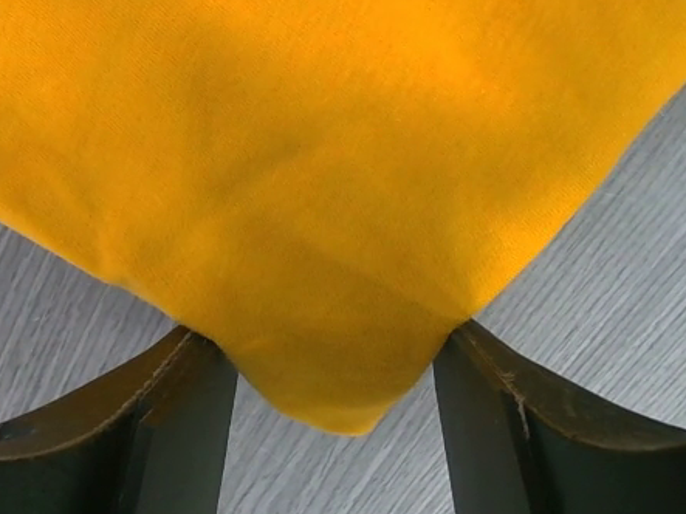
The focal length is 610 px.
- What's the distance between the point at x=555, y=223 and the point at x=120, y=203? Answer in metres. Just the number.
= 0.095
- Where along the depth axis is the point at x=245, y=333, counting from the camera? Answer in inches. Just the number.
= 5.4
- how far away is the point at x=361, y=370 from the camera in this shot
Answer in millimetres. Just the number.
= 140
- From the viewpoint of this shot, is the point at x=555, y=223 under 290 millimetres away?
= yes
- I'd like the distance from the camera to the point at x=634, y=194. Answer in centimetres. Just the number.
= 14.1
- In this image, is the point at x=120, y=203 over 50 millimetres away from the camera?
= yes
